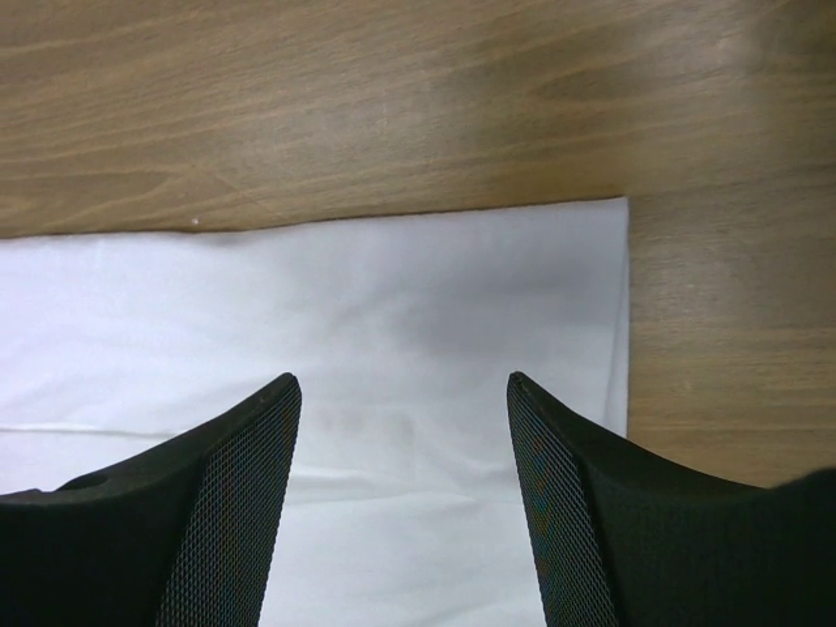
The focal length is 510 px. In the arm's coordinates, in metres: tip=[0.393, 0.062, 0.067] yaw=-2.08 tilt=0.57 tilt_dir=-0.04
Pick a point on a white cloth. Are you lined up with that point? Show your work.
White cloth: at (401, 320)
Where the gripper would land: (442, 321)
Error right in the picture ≈ -0.015 m
Error up in the picture ≈ -0.002 m
Picture right, in the arm's axes = (cos(yaw), sin(yaw)) = (cos(-2.08), sin(-2.08)) = (-0.487, -0.873)
Picture up, in the arm's axes = (-sin(yaw), cos(yaw)) = (0.873, -0.487)
Move = error right × picture right + error up × picture up = -0.015 × (-0.487, -0.873) + (-0.002) × (0.873, -0.487) = (0.006, 0.014) m
New position = tip + move = (0.393, 0.062) + (0.006, 0.014) = (0.399, 0.076) m
Distance to move = √(0.006² + 0.014²) = 0.015 m
Lined up (within 0.02 m)? 0.015 < 0.02, so yes
